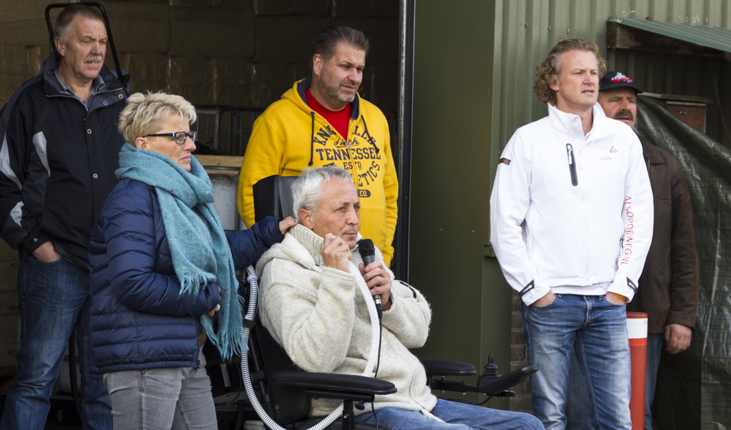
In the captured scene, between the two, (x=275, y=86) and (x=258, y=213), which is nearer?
(x=258, y=213)

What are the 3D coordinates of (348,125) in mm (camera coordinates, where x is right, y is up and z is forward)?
(-79, 427, 8000)

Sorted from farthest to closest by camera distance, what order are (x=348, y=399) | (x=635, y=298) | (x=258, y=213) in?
(x=635, y=298) → (x=258, y=213) → (x=348, y=399)

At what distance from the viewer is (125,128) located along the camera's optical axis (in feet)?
18.3

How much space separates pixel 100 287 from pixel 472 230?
149 inches

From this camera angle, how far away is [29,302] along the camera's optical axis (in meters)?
6.97

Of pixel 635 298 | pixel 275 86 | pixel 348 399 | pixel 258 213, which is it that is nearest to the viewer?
pixel 348 399

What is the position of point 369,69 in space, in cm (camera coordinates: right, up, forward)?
(3, 117, 1352)

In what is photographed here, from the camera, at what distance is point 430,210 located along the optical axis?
9.37 metres

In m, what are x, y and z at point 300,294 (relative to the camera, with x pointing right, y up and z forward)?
(-0.22, -0.27, 5.73)

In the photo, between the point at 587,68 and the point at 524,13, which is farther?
the point at 524,13

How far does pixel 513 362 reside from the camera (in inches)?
345

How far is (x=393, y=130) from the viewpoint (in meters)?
12.1

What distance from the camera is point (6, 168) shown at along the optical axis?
22.9 feet

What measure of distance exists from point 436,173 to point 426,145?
0.76ft

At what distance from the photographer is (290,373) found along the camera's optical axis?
5426mm

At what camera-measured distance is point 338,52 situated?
7719 millimetres

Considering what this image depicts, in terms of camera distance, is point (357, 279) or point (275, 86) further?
point (275, 86)

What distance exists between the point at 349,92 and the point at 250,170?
0.60 meters

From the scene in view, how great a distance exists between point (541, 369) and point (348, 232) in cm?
128

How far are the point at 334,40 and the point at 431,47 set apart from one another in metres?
1.67

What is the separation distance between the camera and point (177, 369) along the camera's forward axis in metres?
5.29

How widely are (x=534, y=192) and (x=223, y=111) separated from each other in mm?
6478
